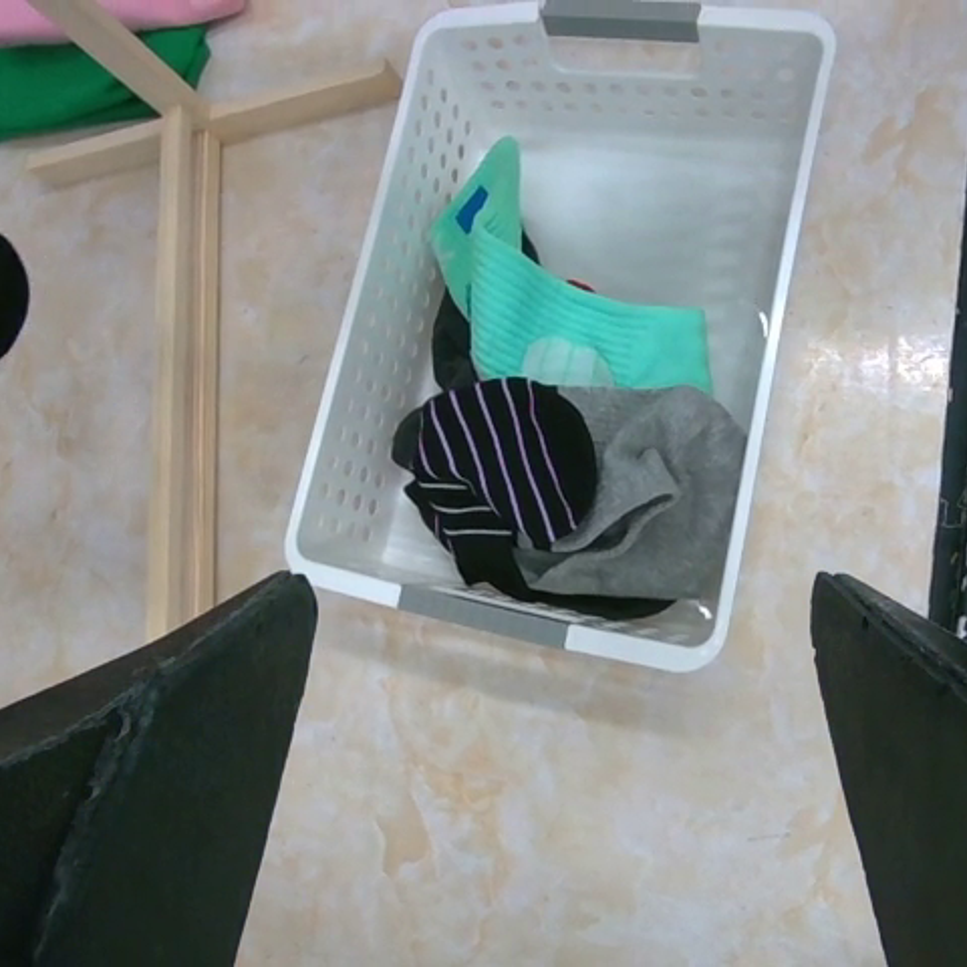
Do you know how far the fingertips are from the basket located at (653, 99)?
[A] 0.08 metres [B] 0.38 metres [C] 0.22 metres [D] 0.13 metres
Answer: B
